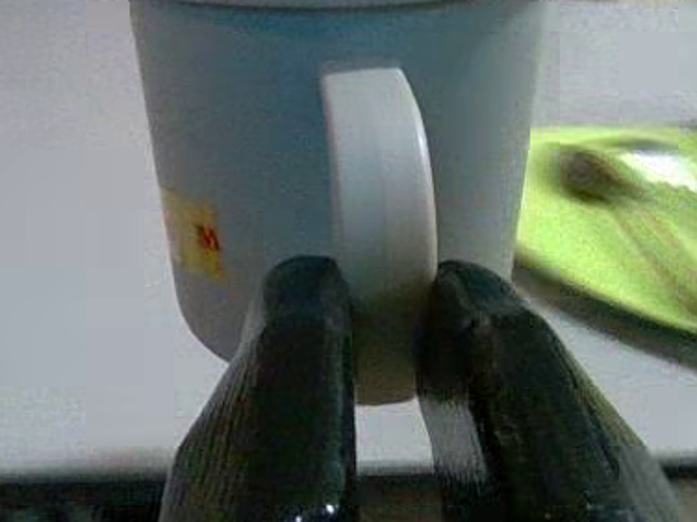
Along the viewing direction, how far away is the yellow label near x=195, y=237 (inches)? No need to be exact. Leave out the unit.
6
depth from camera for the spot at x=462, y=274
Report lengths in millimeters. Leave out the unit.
94
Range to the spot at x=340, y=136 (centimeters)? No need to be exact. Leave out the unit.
9
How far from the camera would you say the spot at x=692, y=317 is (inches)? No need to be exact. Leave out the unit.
12
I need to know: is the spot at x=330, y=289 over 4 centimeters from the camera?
Yep.
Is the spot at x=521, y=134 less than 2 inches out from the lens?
Nope.
